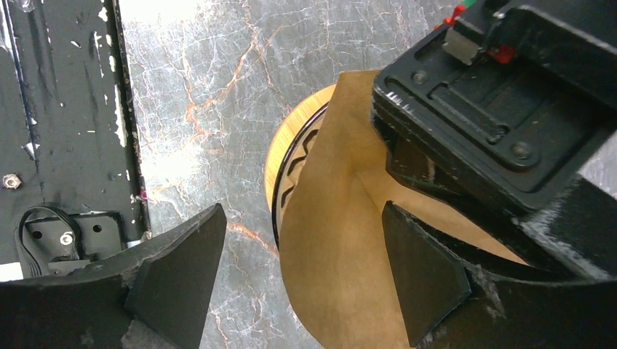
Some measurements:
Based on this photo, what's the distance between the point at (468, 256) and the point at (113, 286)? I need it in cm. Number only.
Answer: 8.5
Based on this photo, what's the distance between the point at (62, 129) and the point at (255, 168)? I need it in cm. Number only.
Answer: 14.5
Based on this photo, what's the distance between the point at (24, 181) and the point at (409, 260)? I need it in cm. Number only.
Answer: 27.1
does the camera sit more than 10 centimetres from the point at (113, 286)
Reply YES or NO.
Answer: NO
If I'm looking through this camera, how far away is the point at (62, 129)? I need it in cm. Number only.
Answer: 23.1
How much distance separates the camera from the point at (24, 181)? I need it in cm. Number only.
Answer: 22.8
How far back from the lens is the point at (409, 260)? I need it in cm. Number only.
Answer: 11.1
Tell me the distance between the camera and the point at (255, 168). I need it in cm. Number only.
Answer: 27.0
